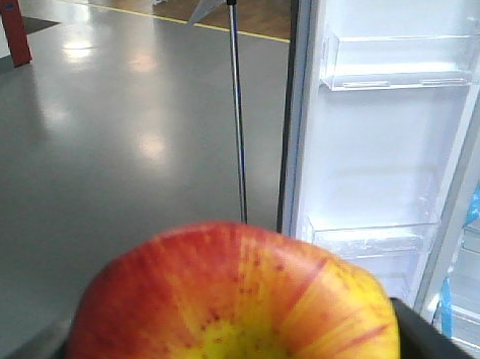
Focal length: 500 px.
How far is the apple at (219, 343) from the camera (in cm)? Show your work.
Actual size ~ 6.1 cm
Opposite edges: (68, 343), (399, 343)
Size in the image = 399 - 68 = 331 px
Depth = focal length * actual size / size in the image = 500 * 6.1 / 331 = 9.2 cm
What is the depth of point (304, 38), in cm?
85.6
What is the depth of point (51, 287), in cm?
196.5
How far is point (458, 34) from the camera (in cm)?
88.8
